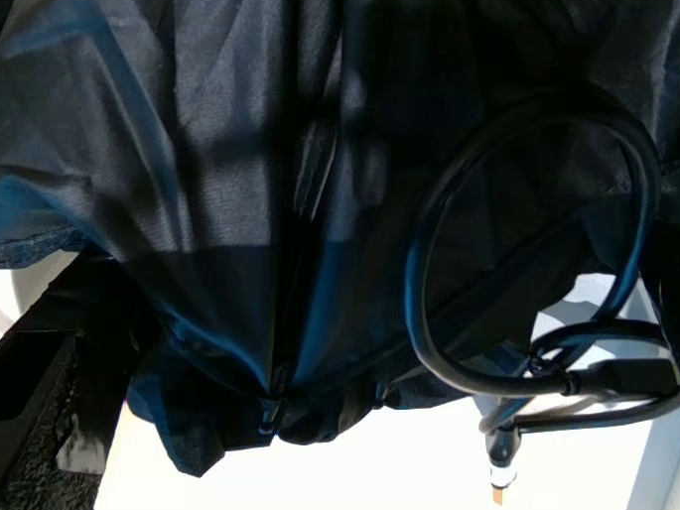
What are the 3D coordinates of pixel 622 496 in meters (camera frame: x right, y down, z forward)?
(0.100, 0.085, 0.221)

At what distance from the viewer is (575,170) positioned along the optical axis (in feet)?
0.34

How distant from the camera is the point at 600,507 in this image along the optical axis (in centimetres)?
22.1

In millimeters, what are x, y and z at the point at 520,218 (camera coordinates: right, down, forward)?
(30, -6, 104)

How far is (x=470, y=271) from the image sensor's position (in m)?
0.11

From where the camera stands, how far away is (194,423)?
0.377 feet

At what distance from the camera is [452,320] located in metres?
0.11

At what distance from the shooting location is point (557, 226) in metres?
0.11

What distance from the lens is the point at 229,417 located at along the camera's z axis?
0.384 ft

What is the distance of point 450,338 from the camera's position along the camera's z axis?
109 millimetres

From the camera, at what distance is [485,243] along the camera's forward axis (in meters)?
0.10
